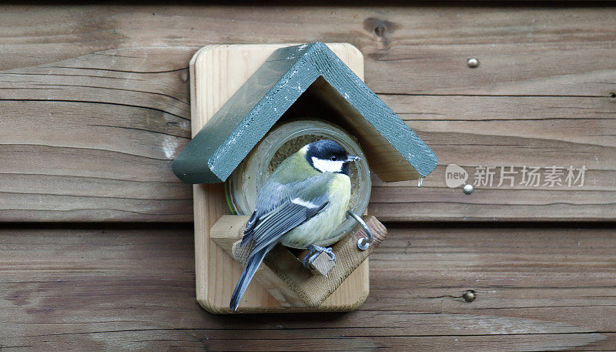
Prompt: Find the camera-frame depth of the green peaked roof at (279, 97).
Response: 0.564 m.

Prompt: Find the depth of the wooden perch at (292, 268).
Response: 0.576 m.

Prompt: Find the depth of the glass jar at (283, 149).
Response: 0.625 m.

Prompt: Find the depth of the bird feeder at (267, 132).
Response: 0.594 m.

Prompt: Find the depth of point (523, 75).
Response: 0.670 m.

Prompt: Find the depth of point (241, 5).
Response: 0.648 m.

